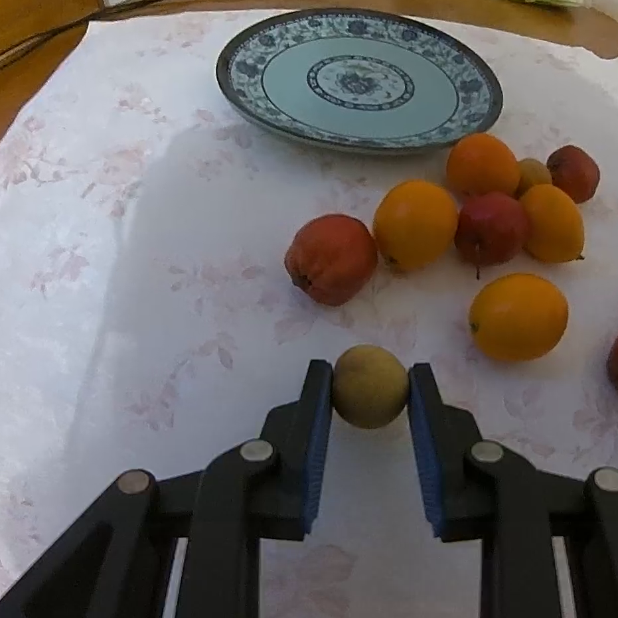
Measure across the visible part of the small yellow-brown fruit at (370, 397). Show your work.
Actual size ~ 2.5 cm
Opposite edges: (370, 344), (370, 429)
Size in pixels = 429 - 344 = 85 px
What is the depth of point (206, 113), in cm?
21.0
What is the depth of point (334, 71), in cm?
24.0
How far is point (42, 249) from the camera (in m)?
0.15
